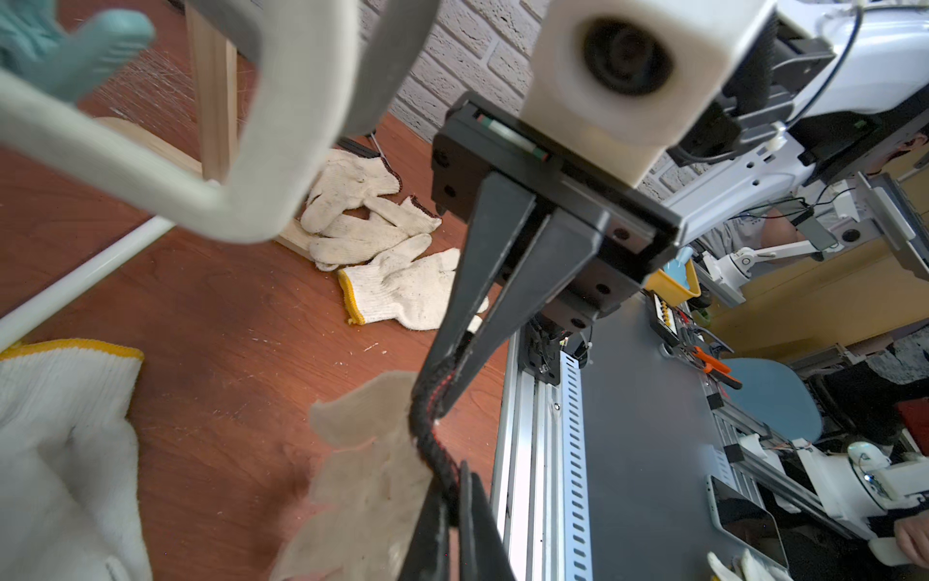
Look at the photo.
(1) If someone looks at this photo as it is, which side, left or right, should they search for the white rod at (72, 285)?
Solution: left
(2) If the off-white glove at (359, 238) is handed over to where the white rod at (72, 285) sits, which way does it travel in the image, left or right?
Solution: left
